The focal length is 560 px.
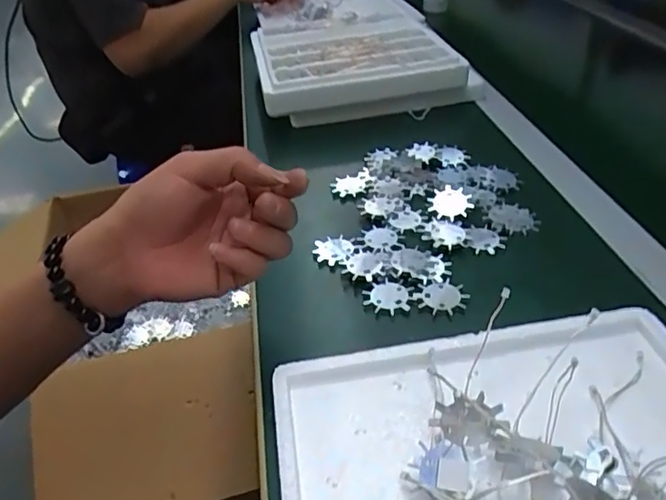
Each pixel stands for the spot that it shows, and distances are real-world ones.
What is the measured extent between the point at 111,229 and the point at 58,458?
0.438m

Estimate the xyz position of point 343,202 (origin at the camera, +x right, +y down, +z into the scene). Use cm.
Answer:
(1.0, -4.8, 56.4)

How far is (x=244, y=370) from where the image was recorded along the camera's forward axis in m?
0.703

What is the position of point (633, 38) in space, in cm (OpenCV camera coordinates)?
(51.2, -36.0, 95.5)

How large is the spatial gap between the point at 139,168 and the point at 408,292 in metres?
0.986

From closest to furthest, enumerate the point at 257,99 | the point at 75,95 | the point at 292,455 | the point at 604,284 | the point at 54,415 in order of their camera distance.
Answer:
the point at 292,455, the point at 604,284, the point at 54,415, the point at 257,99, the point at 75,95

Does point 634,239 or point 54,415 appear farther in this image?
point 54,415

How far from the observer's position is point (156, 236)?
1.113ft

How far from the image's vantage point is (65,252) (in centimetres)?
34.6

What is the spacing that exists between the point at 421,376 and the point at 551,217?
0.762 feet

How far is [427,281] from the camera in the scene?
17.38 inches

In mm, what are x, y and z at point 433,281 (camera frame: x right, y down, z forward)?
(79, 25, 441)

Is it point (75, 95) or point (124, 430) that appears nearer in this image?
point (124, 430)

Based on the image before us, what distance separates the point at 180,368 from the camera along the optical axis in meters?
0.715

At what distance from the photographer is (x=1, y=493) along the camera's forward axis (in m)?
1.069

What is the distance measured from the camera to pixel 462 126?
0.725m

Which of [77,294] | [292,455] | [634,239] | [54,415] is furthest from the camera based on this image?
[54,415]

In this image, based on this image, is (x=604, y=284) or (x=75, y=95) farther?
(x=75, y=95)

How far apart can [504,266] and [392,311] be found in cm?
10.5

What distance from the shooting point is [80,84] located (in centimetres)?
117.3

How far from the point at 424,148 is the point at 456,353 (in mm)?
297

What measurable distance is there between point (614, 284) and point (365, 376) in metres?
0.215

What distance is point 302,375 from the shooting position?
35.5cm
